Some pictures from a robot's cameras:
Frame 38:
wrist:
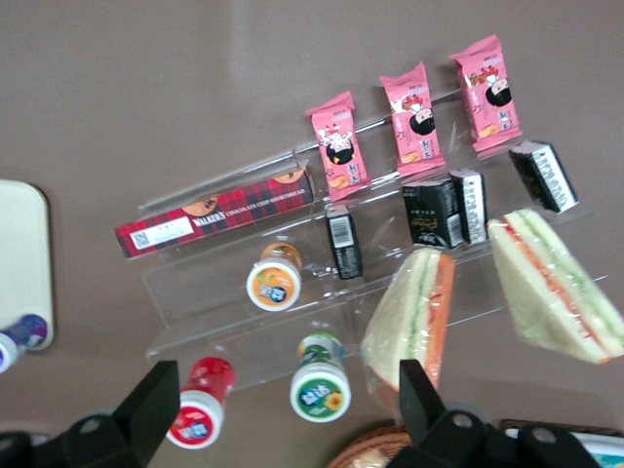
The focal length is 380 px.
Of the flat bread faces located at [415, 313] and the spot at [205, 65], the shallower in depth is the flat bread faces located at [415, 313].
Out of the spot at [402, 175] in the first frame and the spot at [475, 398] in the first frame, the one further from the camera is the spot at [475, 398] in the first frame.
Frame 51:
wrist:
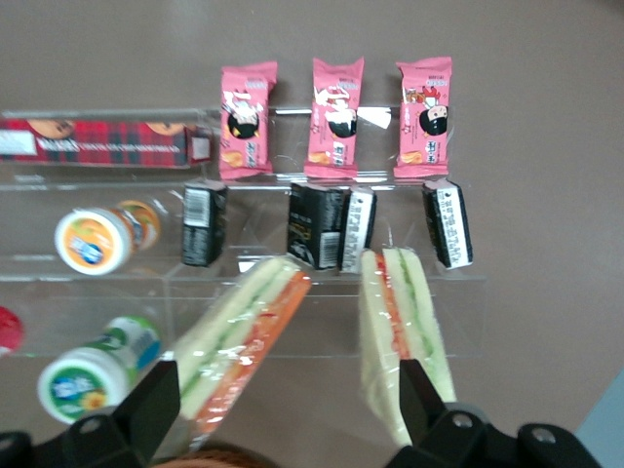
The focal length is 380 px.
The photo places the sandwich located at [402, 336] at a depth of 28.0 cm.
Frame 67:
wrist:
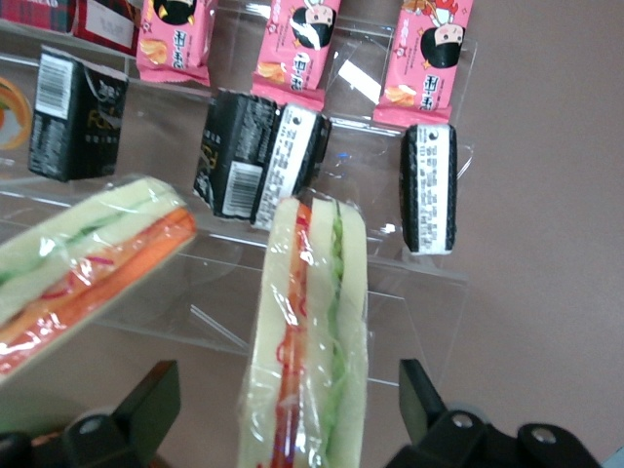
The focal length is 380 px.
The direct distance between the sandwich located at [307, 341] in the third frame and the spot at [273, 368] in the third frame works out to 1.8 cm.
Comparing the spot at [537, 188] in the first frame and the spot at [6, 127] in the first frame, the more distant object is the spot at [6, 127] in the first frame.
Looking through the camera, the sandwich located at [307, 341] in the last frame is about 16.4 cm away.
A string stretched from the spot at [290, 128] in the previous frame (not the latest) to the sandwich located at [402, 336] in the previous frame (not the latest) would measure 28.7 cm.
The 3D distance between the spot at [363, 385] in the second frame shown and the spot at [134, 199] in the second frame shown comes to 33.7 cm.
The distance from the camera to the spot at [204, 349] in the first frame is 43.6 cm.
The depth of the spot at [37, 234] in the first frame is 55.8 cm.
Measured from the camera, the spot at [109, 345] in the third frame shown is 41.3 cm away.
